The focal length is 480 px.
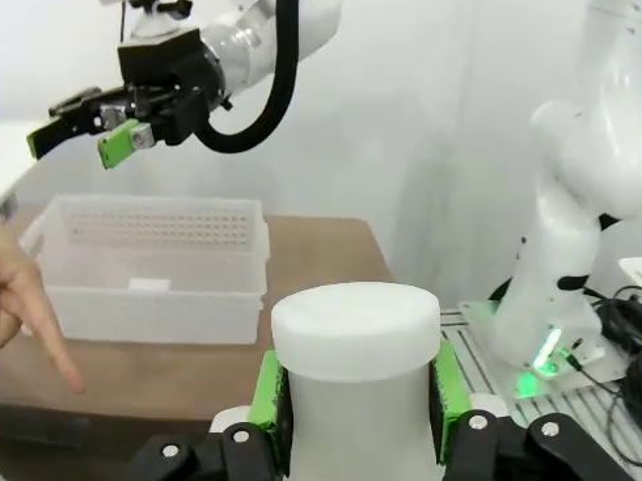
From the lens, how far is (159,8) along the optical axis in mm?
377

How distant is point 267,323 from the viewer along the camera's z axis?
1.708 ft

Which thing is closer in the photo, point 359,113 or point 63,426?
point 63,426

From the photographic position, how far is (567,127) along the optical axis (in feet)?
1.956

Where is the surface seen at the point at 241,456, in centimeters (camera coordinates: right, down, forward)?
(-1.8, 4.9, 10.0)

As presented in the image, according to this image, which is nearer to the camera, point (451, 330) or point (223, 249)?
point (223, 249)

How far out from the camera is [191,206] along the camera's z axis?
1.985 feet

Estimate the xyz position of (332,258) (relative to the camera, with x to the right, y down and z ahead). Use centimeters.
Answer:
(1.5, 2.5, 65.8)

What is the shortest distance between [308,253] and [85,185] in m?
0.849

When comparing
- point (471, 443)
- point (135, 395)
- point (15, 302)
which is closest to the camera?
point (471, 443)

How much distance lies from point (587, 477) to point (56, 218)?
63.2 centimetres

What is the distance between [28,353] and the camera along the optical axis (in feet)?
1.379

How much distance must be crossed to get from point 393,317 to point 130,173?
1245 mm

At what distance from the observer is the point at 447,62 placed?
130.3cm

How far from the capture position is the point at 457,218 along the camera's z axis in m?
1.605

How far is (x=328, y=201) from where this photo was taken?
1.472m

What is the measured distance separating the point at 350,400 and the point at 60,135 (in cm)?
35.6

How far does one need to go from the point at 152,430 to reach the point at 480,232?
149.0 cm

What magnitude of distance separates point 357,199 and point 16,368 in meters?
1.204

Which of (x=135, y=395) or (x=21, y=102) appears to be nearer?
(x=135, y=395)

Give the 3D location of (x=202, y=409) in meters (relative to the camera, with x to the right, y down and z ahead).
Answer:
(-0.108, 0.152, 0.402)

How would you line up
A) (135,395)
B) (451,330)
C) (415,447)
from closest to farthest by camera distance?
(415,447), (135,395), (451,330)

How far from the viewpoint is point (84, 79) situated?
111.6 centimetres
